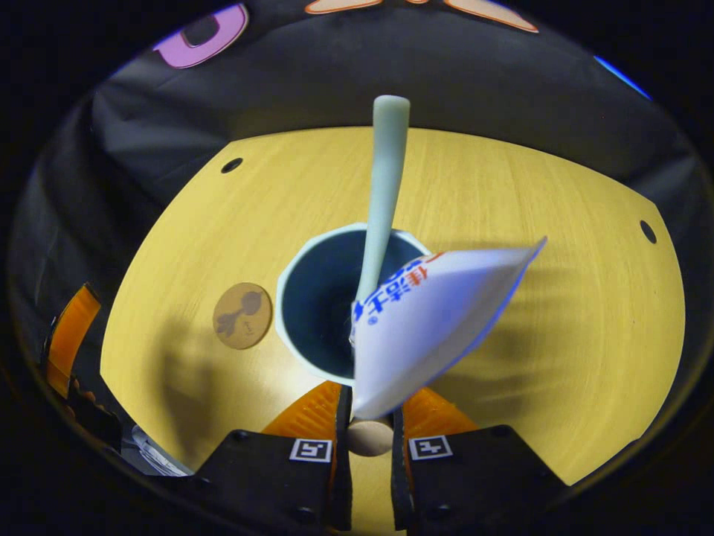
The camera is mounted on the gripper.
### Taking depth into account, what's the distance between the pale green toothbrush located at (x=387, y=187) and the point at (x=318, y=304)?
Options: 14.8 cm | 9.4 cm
9.4 cm

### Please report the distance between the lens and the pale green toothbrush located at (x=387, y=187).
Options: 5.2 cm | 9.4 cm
9.4 cm

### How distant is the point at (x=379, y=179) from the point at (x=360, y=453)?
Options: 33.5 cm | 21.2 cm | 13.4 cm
13.4 cm

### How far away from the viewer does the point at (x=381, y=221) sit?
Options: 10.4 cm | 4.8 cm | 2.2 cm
10.4 cm

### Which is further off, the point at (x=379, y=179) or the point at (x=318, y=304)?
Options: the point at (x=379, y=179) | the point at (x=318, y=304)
the point at (x=318, y=304)

